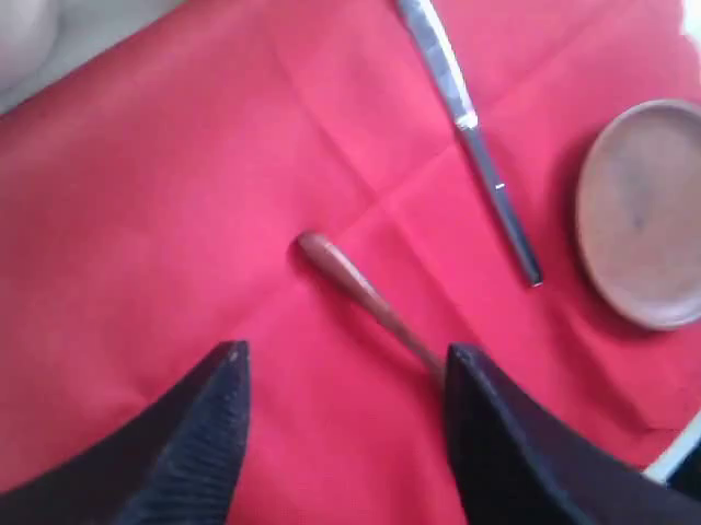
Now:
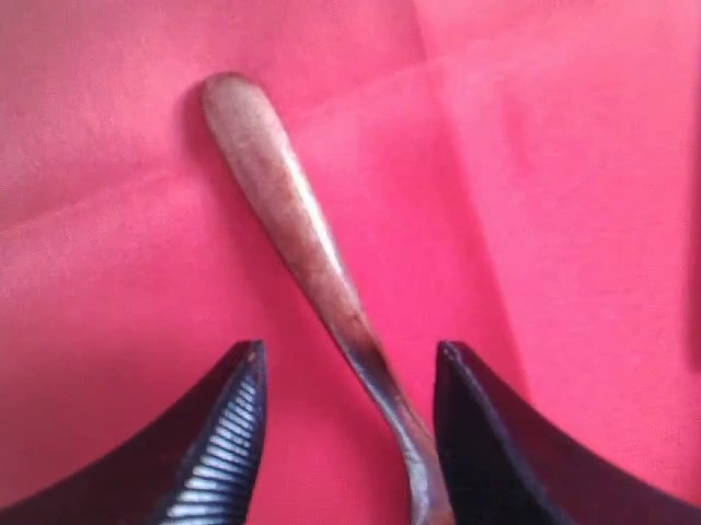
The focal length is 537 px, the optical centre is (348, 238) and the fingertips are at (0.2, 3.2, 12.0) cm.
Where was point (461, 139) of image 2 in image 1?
[401, 227]
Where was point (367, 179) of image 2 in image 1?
[372, 255]
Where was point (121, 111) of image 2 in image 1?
[264, 261]
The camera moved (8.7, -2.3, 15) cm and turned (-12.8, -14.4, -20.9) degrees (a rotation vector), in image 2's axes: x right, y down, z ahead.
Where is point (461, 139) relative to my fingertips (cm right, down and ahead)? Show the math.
Match in image 1: (401, 227)
Lens distortion: small
Without the rotation = (401, 227) rotated by (12.8, 14.4, 20.9) degrees = (568, 150)
Disparity in x = 568 − 461 = 107 px
Pixels from centre = 568 − 348 = 220 px
Depth = (focal length × move right − pixels from centre × move ahead) ÷ disparity = (537 × 8.7 − 220 × 15) ÷ 107 = (4671.9 − 3300) ÷ 107 = 1371.9 ÷ 107 = 12.8 cm
Right of the camera = (x − centre x) × depth ÷ focal length = (461 − 348) × 12.8 ÷ 537 = 2.7 cm
Down from the camera = (y − centre y) × depth ÷ focal length = (139 − 238) × 12.8 ÷ 537 = -2.4 cm
Offset = (right, down, depth) − fingertips = (2.7, -2.4, 12.8) − (0.2, 3.2, 12.0) = (2.5, -5.6, 0.8) cm
Would closing now pinch that exact spot? no
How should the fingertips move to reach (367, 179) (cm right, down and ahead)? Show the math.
Match in image 1: (372, 255)
Lens distortion: small
Without the rotation = (372, 255) rotated by (12.8, 14.4, 20.9) degrees = (525, 168)
Disparity in x = 525 − 367 = 158 px
Pixels from centre = 525 − 348 = 177 px
Depth = (focal length × move right − pixels from centre × move ahead) ÷ disparity = (537 × 8.7 − 177 × 15) ÷ 158 = (4671.9 − 2655) ÷ 158 = 2016.9 ÷ 158 = 12.8 cm
Right of the camera = (x − centre x) × depth ÷ focal length = (367 − 348) × 12.8 ÷ 537 = 0.5 cm
Down from the camera = (y − centre y) × depth ÷ focal length = (179 − 238) × 12.8 ÷ 537 = -1.4 cm
Offset = (right, down, depth) − fingertips = (0.5, -1.4, 12.8) − (0.2, 3.2, 12.0) = (0.3, -4.6, 0.8) cm
Would closing now pinch that exact spot? no
